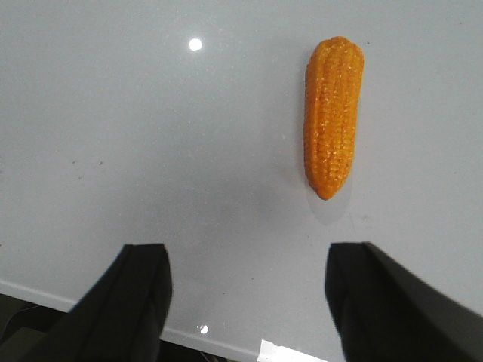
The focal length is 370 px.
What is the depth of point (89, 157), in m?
0.33
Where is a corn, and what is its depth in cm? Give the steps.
Location: (336, 64)
Endpoints: (320, 197), (338, 37)
Apparent size = √((338 − 320)² + (197 − 37)²) = 161 px
Real size ≈ 13.5 cm
Depth = focal length × real size ÷ apparent size = 370 × 13.5 ÷ 161 = 31.0 cm
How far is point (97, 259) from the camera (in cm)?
30.5
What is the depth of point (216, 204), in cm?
31.7
